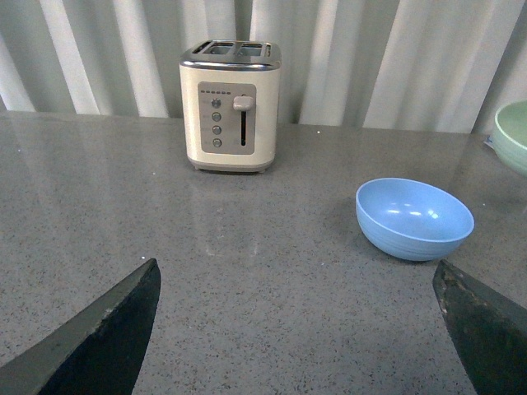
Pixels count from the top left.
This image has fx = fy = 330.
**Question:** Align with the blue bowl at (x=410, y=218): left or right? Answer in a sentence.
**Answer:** To center on the blue bowl at (x=410, y=218), the arm must translate right.

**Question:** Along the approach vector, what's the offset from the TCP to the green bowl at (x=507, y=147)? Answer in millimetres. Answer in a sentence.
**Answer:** The approach-axis offset between the TCP and the green bowl at (x=507, y=147) is 261 millimetres.

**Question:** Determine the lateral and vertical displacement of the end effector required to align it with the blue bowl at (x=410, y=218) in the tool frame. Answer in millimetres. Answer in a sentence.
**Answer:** Aligning the claw with the blue bowl at (x=410, y=218) in gripper coordinates takes 188 millimetres right and 168 millimetres down.

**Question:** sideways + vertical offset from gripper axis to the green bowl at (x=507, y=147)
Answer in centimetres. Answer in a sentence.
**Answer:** The sideways and vertical offset from the gripper's axis to the green bowl at (x=507, y=147) is 25.9 centimetres right and 5.7 centimetres down.

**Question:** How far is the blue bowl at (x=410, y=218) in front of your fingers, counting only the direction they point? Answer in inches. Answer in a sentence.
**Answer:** Only counting the approach direction, the blue bowl at (x=410, y=218) is forward of the fingertip plane by 11.4 inches.

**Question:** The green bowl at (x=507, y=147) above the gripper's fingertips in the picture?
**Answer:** Yes.

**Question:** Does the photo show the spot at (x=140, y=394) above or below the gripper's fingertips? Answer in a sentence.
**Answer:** In the photo, the spot at (x=140, y=394) is below the gripper's fingertips.

